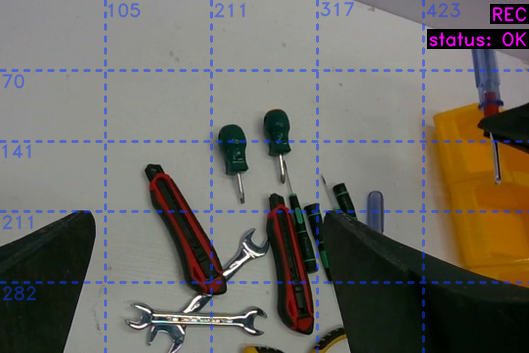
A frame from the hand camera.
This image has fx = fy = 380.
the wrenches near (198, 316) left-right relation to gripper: left
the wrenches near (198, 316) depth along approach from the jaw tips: 5.3 centimetres
